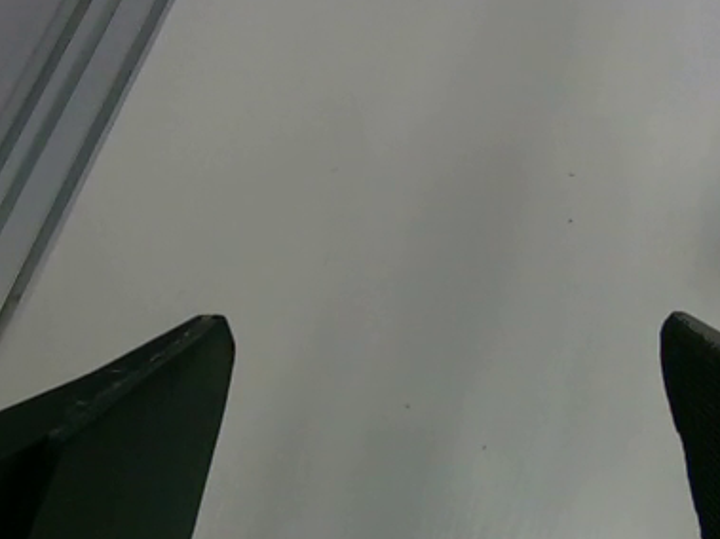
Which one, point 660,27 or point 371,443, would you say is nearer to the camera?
point 371,443

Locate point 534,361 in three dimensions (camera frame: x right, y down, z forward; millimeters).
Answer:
(94, 50, 395)

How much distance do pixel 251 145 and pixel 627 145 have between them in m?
0.222

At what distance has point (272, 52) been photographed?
459mm

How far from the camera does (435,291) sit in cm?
41.1

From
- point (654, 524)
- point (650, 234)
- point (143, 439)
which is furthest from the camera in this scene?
point (650, 234)

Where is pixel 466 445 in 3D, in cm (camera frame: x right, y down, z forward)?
(5.6, 9.2, 38.8)

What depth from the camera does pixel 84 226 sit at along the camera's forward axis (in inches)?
17.27

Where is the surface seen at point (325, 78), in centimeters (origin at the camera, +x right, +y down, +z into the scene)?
(-2.0, -11.6, 45.1)

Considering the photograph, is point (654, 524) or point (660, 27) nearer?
point (654, 524)

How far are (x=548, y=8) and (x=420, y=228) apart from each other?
0.167m

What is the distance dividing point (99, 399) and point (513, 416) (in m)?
0.312

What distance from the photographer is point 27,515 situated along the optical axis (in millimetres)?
87

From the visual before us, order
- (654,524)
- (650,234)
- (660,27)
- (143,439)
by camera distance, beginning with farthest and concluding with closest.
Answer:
(660,27), (650,234), (654,524), (143,439)

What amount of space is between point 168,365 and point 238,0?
1.300 feet

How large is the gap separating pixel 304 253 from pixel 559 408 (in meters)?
0.163

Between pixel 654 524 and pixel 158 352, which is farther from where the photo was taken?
pixel 654 524

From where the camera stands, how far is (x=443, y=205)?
42.3 centimetres

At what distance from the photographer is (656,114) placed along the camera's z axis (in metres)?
0.427

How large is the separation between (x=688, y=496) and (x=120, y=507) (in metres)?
0.341

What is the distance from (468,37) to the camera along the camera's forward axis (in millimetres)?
451

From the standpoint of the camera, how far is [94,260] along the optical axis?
43.2 centimetres

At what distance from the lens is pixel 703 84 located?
430 mm
